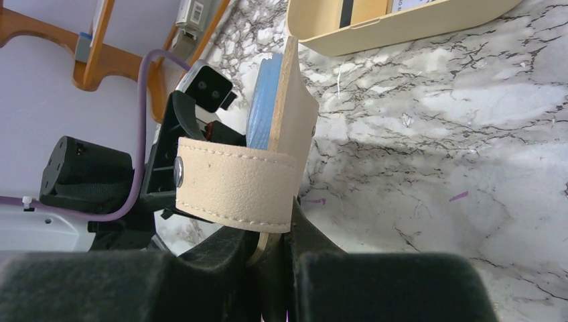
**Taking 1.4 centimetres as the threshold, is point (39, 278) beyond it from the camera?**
Yes

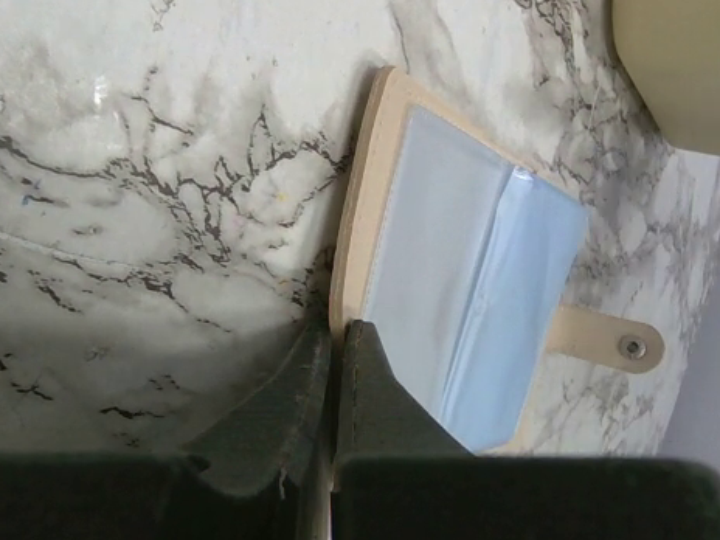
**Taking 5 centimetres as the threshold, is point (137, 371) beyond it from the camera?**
Yes

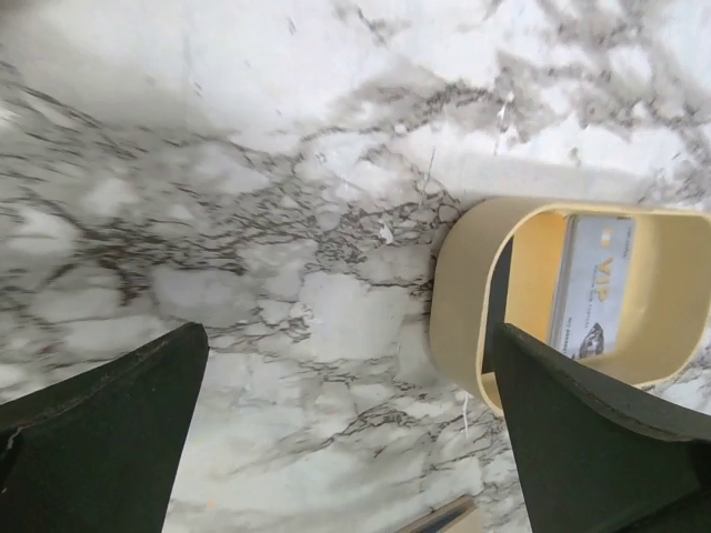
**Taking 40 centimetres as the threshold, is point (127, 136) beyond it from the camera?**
No

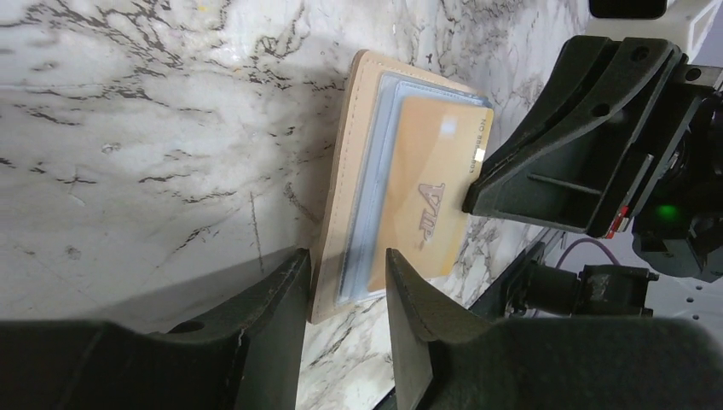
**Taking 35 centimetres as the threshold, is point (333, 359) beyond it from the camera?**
No

